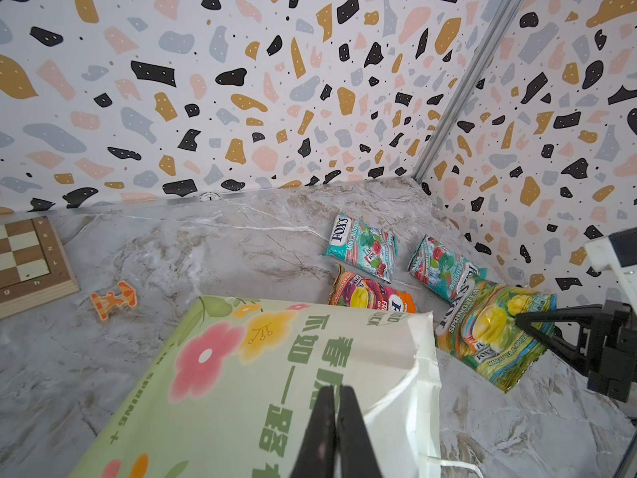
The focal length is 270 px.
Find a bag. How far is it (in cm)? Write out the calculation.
Position in the image: (479, 334)
Endpoints: (473, 368), (522, 288)
Size in the image = √((522 - 473)² + (368 - 288)²) = 94 px
Real size ≈ 11.8 cm
Depth = focal length × real size / size in the image = 270 × 11.8 / 94 = 33.9 cm
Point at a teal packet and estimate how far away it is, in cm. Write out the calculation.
Position in the image: (362, 246)
Endpoints: (331, 233), (394, 259)
Size in the image = √((394 - 331)² + (259 - 233)²) = 68 px
Real size ≈ 13.9 cm
Depth = focal length × real size / size in the image = 270 × 13.9 / 68 = 55.2 cm
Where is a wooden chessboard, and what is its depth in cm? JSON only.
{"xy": [28, 246], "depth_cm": 35.7}
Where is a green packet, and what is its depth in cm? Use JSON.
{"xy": [213, 414], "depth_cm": 17.5}
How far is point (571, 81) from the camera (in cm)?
54.1
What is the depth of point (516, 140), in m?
0.636
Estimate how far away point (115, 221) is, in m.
0.450
